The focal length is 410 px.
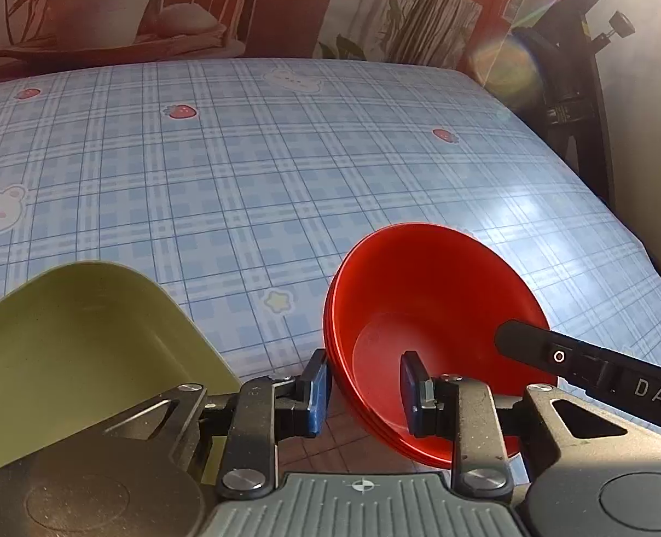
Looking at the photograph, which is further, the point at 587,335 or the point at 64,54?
the point at 64,54

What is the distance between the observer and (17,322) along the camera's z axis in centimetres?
13.5

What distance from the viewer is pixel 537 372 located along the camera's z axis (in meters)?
0.182

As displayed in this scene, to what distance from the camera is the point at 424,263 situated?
0.213m

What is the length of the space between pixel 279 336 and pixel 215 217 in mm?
87

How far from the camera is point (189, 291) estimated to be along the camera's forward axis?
208 mm

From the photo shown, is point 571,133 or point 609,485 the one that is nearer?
point 609,485

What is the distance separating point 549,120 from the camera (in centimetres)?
66.4

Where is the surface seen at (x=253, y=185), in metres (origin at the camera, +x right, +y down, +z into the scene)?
(-0.052, -0.056, 0.267)

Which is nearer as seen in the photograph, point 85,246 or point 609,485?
point 609,485

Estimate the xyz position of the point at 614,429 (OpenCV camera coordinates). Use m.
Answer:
(0.060, 0.035, 0.066)

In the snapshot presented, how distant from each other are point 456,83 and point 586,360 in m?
0.438

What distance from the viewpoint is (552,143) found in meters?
0.675

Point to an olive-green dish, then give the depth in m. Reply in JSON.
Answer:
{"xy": [59, 357], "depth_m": 0.153}

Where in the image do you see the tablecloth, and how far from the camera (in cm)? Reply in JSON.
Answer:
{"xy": [262, 176], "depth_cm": 27.5}

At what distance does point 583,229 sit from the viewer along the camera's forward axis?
13.65 inches

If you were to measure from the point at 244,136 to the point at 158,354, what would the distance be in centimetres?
19.2

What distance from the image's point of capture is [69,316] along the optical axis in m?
0.154

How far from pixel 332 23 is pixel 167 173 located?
38.5 centimetres
